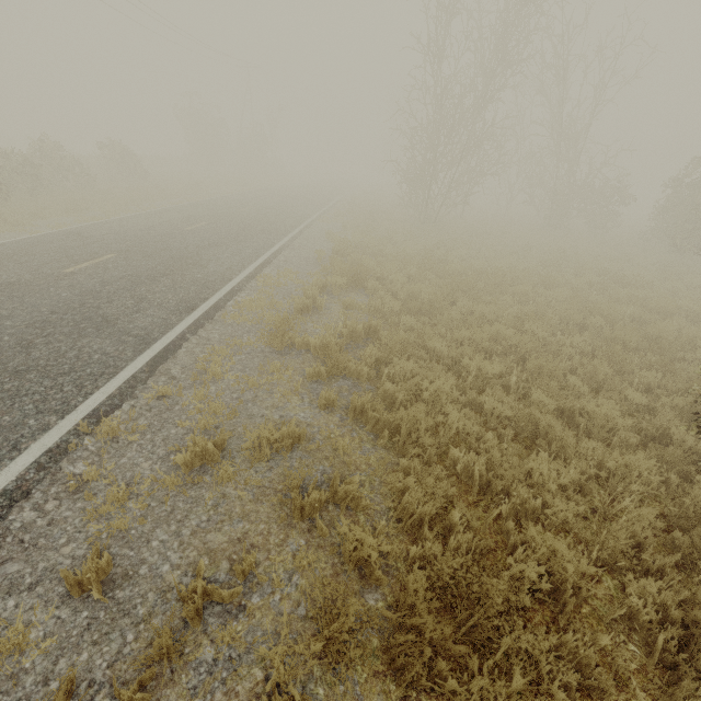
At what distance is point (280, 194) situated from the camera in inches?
1074

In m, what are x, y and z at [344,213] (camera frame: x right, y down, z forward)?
(-0.39, -8.82, 22.48)

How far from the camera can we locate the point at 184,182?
30.3 meters

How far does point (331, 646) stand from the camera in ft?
8.30

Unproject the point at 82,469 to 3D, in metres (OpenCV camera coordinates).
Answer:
(-2.90, 1.28, 3.79)

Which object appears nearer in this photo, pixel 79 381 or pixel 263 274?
pixel 79 381

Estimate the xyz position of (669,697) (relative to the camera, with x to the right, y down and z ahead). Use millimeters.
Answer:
(2372, 2575, 2604)

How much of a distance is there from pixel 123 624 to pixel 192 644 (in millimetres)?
558

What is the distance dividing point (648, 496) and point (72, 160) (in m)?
27.1

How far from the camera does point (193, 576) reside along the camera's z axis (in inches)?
117

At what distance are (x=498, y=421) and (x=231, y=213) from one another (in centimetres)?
1673

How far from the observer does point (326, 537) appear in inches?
134

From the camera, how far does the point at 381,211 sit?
74.9 feet

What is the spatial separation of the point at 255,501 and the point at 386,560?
143 centimetres

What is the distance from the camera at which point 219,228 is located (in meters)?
14.1

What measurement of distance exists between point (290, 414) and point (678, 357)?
8.57 meters

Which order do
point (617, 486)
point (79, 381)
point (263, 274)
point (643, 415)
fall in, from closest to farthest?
point (617, 486), point (79, 381), point (643, 415), point (263, 274)

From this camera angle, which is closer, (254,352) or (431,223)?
(254,352)

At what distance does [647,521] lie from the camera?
3.75m

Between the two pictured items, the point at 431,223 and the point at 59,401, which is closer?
the point at 59,401

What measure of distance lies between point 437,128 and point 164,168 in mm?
34151

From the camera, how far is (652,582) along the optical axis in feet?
10.1

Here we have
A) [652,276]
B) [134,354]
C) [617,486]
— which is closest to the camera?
[617,486]
